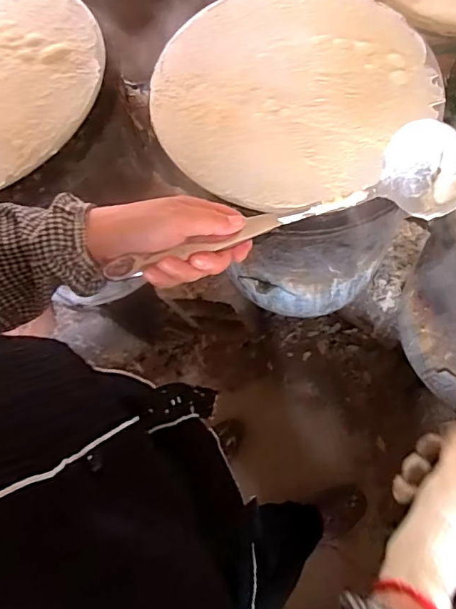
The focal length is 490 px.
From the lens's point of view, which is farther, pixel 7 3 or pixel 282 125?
pixel 7 3

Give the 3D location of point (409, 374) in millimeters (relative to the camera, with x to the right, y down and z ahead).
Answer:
(488, 178, 1295)

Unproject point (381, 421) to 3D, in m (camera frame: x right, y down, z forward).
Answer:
(0.418, 0.300, 1.339)

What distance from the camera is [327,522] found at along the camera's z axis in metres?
1.281

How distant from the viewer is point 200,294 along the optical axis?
1.108 m

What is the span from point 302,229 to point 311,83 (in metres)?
0.201

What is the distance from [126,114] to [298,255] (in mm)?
370

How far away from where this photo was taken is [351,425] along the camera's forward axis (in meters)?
1.374

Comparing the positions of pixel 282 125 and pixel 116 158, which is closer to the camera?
pixel 282 125

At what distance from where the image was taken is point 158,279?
405 mm

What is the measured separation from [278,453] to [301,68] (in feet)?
3.593

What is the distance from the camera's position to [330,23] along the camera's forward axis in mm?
620

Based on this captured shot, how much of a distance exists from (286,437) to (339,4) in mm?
1125

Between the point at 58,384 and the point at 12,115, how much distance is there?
45.0 centimetres

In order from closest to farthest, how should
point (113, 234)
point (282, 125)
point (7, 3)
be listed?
point (113, 234) < point (282, 125) < point (7, 3)

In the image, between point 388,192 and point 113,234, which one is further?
point 388,192

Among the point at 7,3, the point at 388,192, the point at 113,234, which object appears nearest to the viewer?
the point at 113,234

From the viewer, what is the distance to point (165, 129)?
62.1 centimetres

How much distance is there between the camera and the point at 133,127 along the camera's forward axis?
811mm

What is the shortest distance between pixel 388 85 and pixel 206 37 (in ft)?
0.887

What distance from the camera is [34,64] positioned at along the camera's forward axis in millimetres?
674

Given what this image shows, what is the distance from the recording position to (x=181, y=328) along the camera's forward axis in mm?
1477

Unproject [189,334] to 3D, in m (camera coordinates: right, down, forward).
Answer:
(-0.095, 0.068, 1.471)
